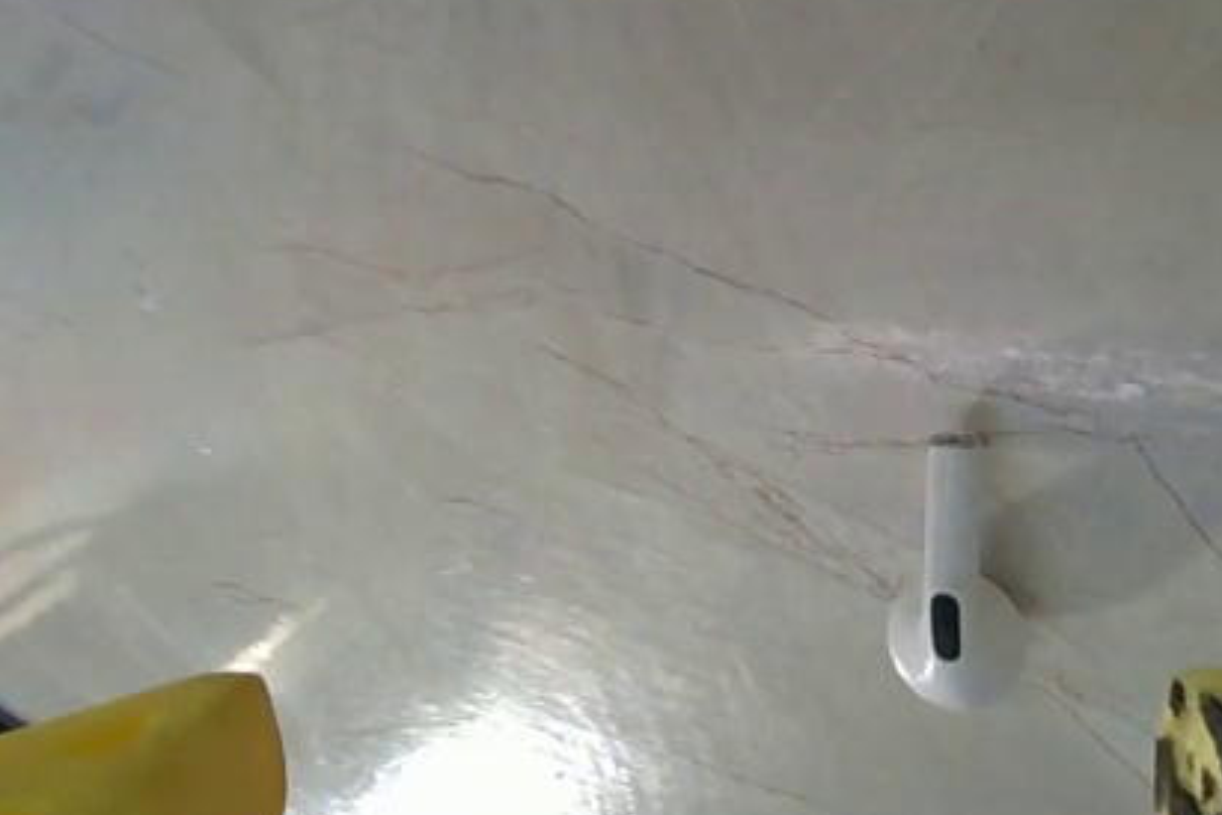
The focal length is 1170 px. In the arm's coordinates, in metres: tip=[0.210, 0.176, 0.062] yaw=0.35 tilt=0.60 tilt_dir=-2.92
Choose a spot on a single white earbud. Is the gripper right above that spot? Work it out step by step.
Single white earbud: at (955, 611)
Spot straight below the gripper: (954, 476)
Offset right in the picture ≈ 0.004 m
Offset up in the picture ≈ -0.012 m
Picture right, in the arm's axes = (cos(yaw), sin(yaw)) = (cos(0.35), sin(0.35)) = (0.939, 0.343)
Picture up, in the arm's axes = (-sin(yaw), cos(yaw)) = (-0.343, 0.939)
Move = offset right * picture right + offset up * picture up = 0.004 * (0.939, 0.343) + (-0.012) * (-0.343, 0.939) = (0.008, -0.010) m
Goal = tip + move = (0.210, 0.176) + (0.008, -0.010) = (0.218, 0.166) m
Distance to move = sqrt(0.008^2 + (-0.010)^2) = 0.013 m
Lined up (within 0.02 m)? 0.013 < 0.02, so yes
